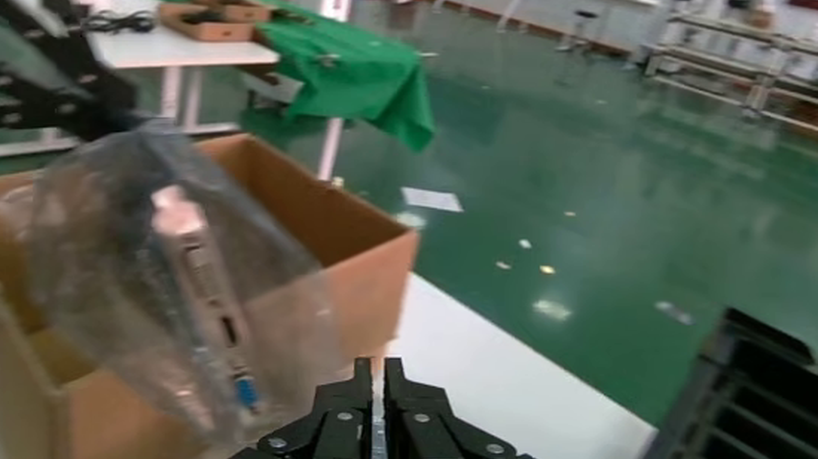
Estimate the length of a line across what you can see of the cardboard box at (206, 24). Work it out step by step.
True span ≈ 28.9 cm
Endpoints: (160, 9), (251, 39)
Span in pixels = √((251 − 160)² + (39 − 9)²) = 96 px
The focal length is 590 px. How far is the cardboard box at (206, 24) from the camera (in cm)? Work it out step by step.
Distance = focal length × true span ÷ span in pixels = 590 × 28.9 ÷ 96 = 177.6 cm
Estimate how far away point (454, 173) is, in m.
3.026
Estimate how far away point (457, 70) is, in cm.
519.4
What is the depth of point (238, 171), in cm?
64.7
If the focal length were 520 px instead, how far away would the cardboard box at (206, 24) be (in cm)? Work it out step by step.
Distance = focal length × true span ÷ span in pixels = 520 × 28.9 ÷ 96 = 156.5 cm
